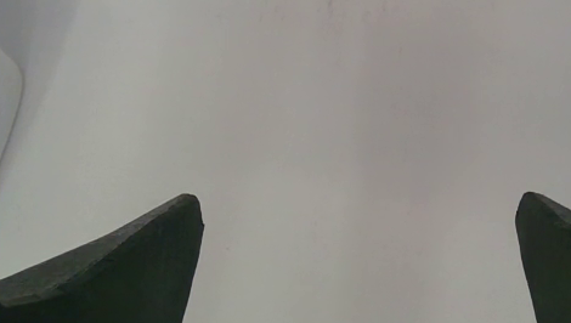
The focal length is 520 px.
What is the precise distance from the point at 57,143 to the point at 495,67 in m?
0.360

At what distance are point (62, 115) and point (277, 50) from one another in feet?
0.559

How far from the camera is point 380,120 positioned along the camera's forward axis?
0.423m

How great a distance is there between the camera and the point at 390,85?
1.425ft

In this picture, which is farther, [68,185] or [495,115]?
[495,115]

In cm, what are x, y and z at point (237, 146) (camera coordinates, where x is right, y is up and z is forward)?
(-3.5, 1.2, 41.1)

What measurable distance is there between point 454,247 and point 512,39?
20.8 cm

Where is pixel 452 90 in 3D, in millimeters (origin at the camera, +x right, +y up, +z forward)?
(145, 62, 436)

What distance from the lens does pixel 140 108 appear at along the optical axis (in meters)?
0.419

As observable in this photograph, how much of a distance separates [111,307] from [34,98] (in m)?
0.361

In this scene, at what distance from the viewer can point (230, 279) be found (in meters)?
0.377

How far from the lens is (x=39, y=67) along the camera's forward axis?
42.9 cm

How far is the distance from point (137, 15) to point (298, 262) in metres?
0.243

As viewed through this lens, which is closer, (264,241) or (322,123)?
(264,241)

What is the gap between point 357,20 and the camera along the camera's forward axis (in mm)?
456

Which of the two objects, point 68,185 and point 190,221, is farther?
point 68,185

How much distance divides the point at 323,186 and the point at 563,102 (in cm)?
23.2

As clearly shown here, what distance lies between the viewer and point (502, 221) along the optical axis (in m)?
0.397

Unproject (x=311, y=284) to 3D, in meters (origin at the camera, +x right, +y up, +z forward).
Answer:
(0.020, -0.088, 0.377)

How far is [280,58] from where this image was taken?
43.9cm

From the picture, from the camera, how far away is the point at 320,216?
1.294ft

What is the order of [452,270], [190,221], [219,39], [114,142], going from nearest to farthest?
[190,221]
[452,270]
[114,142]
[219,39]

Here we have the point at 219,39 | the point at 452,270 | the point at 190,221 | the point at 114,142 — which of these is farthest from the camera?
the point at 219,39
